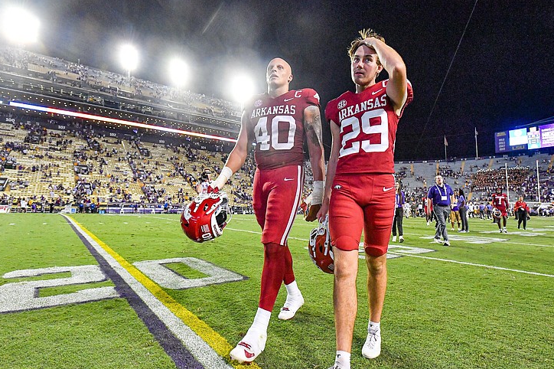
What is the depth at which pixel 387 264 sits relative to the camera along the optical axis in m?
5.54

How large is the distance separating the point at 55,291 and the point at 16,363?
73.5 inches

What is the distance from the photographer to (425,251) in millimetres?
7434

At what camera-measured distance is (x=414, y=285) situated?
4.11 metres

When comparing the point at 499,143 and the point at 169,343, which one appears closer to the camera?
the point at 169,343

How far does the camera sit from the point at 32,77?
121ft

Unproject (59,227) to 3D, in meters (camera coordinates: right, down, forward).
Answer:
(-8.40, 1.67, 12.25)

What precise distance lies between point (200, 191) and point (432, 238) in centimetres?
987

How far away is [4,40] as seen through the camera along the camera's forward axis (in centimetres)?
3991

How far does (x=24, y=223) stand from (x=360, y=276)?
52.2 feet

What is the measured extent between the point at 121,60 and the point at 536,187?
56757 mm

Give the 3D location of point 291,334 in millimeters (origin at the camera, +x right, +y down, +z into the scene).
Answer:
(117, 1182, 2494)

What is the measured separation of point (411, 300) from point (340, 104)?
228 centimetres

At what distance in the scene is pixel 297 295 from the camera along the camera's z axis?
3.12 meters

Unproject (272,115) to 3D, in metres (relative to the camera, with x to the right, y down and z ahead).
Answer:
(-0.04, -0.63, 2.89)

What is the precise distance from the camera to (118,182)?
34.7m

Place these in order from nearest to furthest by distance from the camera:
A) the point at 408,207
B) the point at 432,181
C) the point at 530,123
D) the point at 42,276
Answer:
the point at 42,276
the point at 408,207
the point at 530,123
the point at 432,181

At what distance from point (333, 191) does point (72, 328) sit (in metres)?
2.36

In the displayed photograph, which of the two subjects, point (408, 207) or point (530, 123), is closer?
point (408, 207)

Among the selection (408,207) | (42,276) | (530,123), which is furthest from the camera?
(530,123)

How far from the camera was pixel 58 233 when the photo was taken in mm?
10031

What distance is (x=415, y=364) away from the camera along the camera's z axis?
2.03 m

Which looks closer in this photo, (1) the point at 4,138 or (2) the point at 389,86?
(2) the point at 389,86
